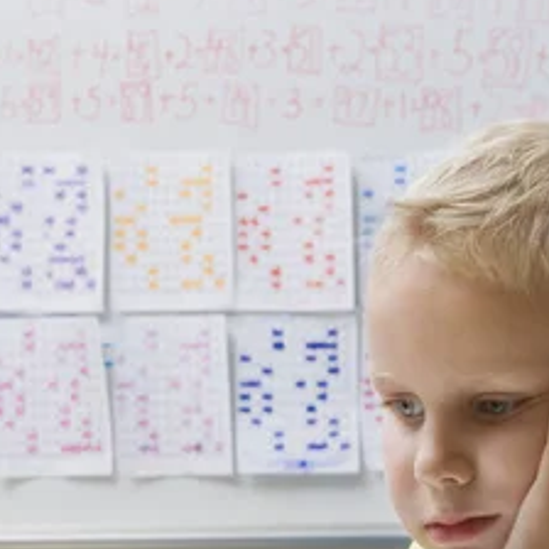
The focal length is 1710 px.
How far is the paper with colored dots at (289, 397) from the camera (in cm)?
235.9
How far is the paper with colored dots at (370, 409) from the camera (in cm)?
236.5
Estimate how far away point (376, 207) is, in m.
2.375
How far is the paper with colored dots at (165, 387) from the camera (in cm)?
234.4
